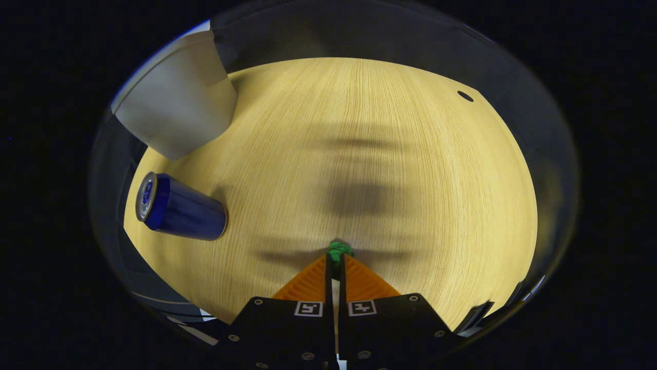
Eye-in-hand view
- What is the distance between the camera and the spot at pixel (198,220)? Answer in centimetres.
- 13.7 centimeters.
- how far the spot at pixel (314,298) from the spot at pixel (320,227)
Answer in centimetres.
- 9.9 centimeters.
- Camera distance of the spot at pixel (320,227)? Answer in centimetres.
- 17.5 centimeters.
